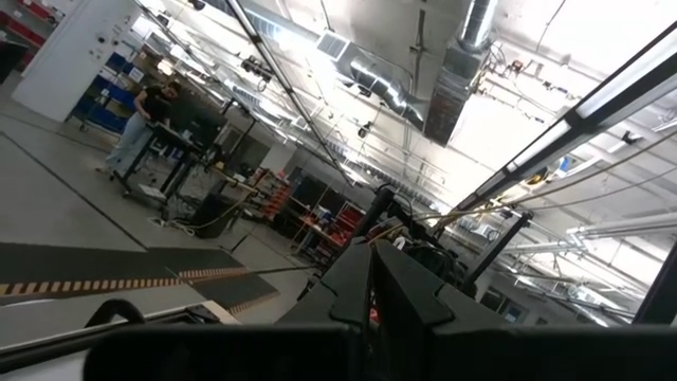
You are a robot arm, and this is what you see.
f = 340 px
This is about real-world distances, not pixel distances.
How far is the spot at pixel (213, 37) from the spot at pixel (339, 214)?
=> approx 3.32 meters
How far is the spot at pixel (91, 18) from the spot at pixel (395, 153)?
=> approx 4.68 meters
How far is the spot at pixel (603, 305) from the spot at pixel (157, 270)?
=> approx 5.54 meters
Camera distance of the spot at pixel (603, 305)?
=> Roughly 4.68 meters.
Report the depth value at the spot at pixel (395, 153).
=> I'd estimate 5.53 meters.
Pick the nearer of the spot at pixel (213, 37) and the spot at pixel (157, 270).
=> I'd say the spot at pixel (157, 270).
